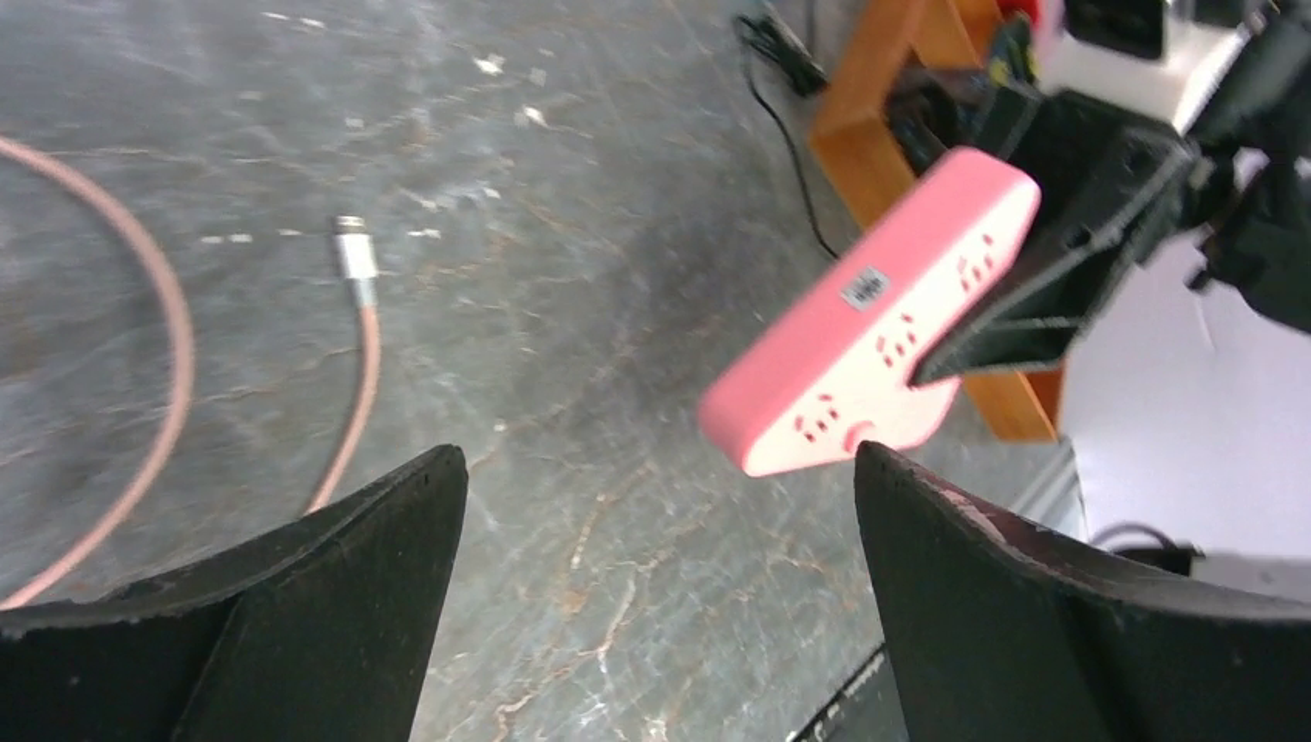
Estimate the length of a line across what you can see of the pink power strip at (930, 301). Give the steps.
Physical span ≈ 14.8 cm
Edge pixels: (754, 475), (1039, 195)
Span in pixels = √((1039 - 754)² + (475 - 195)²) = 400 px
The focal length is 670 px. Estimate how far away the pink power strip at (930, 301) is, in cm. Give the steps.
Depth = focal length · physical span / span in pixels = 670 · 14.8 / 400 = 24.8 cm
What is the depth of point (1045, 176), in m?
0.279
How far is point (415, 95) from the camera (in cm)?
23.8
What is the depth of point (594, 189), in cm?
29.3
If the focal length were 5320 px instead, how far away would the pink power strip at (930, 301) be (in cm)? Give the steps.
Depth = focal length · physical span / span in pixels = 5320 · 14.8 / 400 = 196.8 cm
